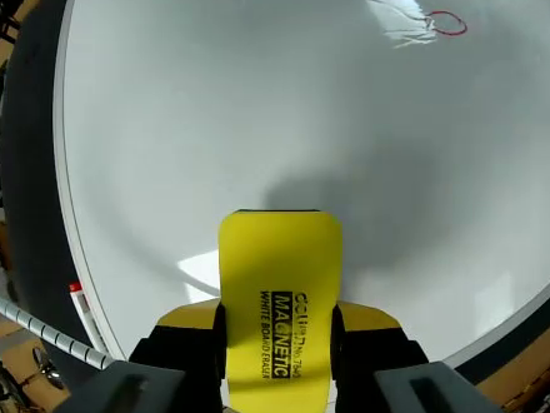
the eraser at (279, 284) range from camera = 93 millimetres
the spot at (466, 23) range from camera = 141 millimetres
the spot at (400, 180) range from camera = 153 millimetres
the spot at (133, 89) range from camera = 170 millimetres
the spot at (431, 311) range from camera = 152 millimetres
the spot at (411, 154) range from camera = 152 millimetres
